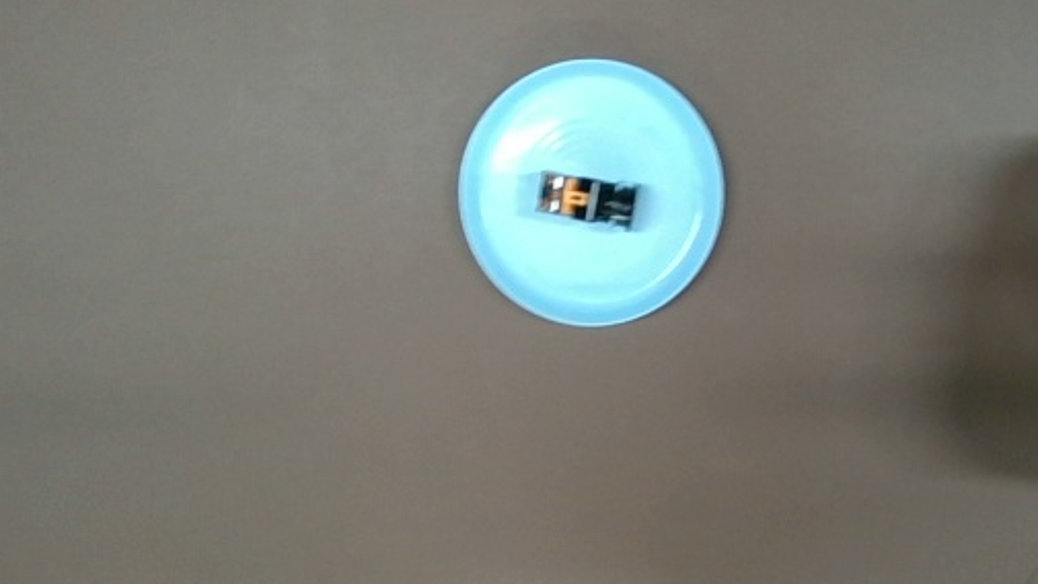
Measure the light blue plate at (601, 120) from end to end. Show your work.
Real span ≈ 18.5 cm
Edge pixels: (590, 60), (590, 325)
Span in the image = 325 - 60 = 265 px
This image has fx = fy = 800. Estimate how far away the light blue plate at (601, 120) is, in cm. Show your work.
Distance from the camera = focal length × real span / span in the image = 800 × 18.5 / 265 = 55.8 cm
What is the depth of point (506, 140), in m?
0.565
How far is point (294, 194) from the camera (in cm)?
58.8
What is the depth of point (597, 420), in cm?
61.8
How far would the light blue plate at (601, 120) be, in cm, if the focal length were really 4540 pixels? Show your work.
Distance from the camera = focal length × real span / span in the image = 4540 × 18.5 / 265 = 316.9 cm
